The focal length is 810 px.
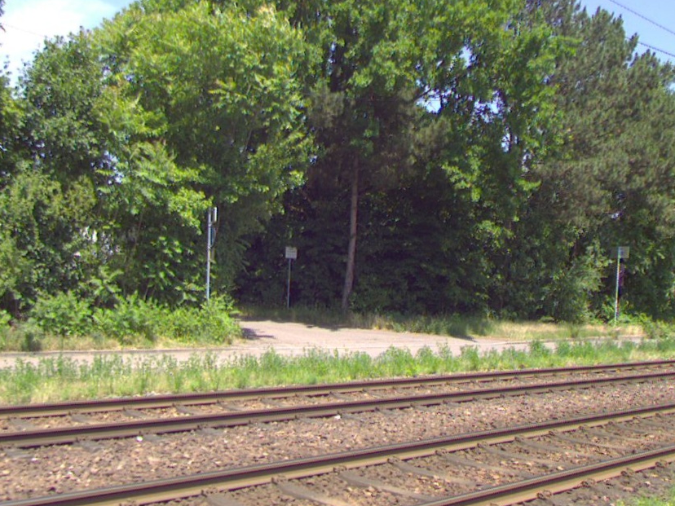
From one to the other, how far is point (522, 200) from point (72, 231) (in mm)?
20541

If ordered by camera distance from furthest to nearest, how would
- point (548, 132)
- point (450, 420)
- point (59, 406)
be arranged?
1. point (548, 132)
2. point (450, 420)
3. point (59, 406)

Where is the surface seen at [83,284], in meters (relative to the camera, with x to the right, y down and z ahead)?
(-5.93, 0.70, 18.37)

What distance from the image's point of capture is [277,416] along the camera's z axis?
913 cm

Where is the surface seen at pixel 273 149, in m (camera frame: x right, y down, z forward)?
(-1.81, -2.75, 22.58)

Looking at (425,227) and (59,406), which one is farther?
(425,227)

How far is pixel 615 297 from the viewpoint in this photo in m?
39.3

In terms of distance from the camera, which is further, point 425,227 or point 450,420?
point 425,227

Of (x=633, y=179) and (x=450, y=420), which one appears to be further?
(x=633, y=179)

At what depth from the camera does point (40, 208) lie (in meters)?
17.5

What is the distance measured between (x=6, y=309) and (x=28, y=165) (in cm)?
322

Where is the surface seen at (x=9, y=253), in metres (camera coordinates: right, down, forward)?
(-7.22, 0.00, 17.13)

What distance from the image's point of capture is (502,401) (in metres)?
11.7

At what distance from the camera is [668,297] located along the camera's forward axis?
4071 centimetres

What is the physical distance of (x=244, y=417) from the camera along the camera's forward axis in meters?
8.78

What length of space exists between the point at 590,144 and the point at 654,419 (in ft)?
80.4

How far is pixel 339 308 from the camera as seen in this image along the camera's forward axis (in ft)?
106

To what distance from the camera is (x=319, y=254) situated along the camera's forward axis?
32.8 meters

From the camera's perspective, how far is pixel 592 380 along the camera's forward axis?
14.6 meters

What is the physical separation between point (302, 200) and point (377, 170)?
8.30m

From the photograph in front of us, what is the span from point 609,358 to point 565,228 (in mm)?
16286

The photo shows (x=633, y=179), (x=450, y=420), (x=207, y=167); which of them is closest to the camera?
(x=450, y=420)

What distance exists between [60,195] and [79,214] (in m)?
0.69
